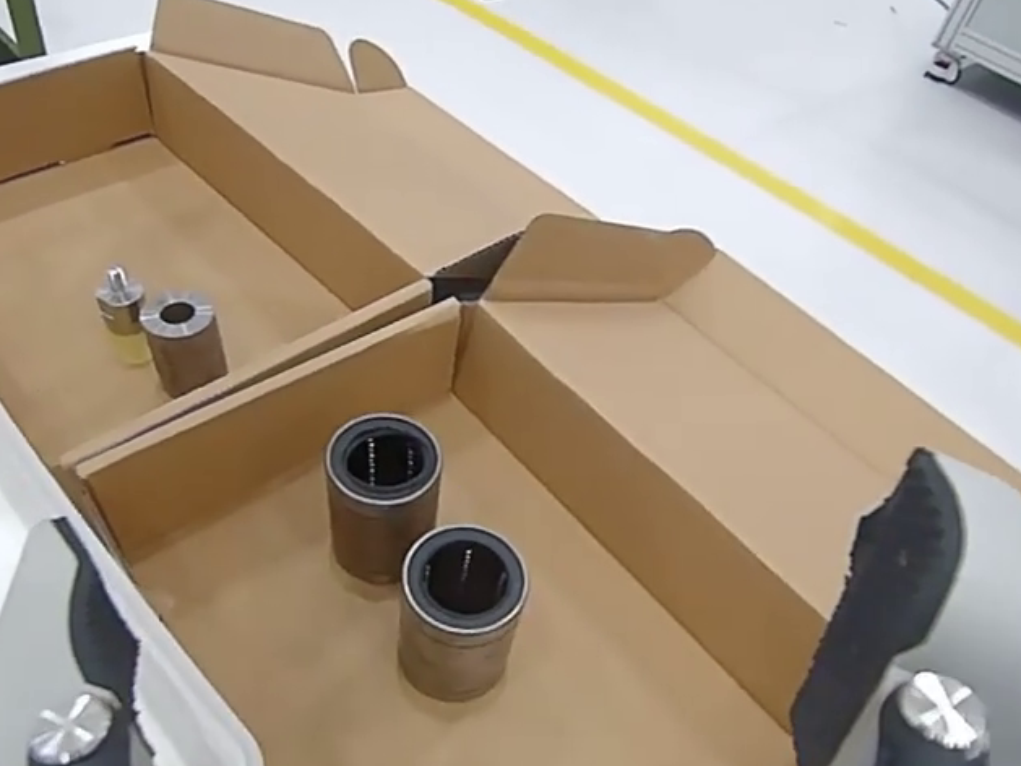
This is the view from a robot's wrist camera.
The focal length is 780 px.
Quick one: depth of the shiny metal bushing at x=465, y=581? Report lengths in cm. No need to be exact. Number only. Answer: 35
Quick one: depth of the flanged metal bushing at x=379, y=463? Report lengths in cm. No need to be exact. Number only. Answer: 37
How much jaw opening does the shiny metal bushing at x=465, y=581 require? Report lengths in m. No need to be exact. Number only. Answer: 0.05
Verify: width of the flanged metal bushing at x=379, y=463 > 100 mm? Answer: no
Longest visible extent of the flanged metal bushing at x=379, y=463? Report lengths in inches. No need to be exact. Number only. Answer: 3
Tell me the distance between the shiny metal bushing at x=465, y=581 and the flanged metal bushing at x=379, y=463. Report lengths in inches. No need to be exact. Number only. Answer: 3
